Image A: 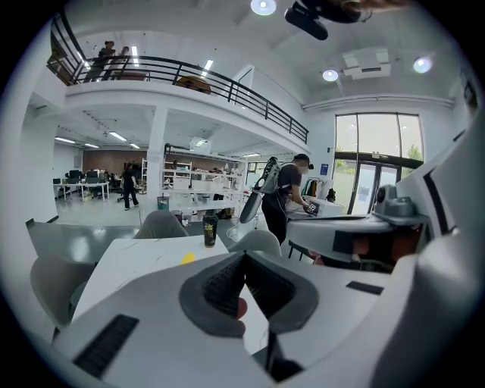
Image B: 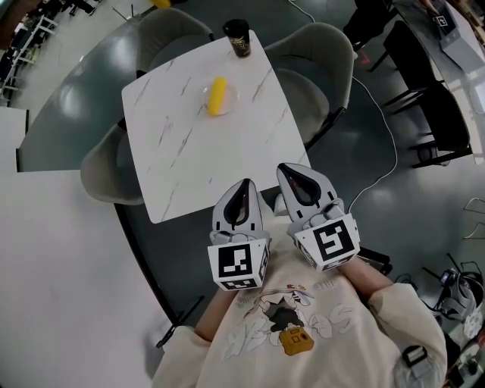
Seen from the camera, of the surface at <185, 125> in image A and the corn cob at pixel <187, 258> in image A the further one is the surface at <185, 125> in image A.
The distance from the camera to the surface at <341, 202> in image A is 3.5 m.
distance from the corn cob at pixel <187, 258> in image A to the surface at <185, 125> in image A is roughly 3.9 m
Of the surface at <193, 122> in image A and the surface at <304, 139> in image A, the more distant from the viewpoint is the surface at <304, 139> in image A.
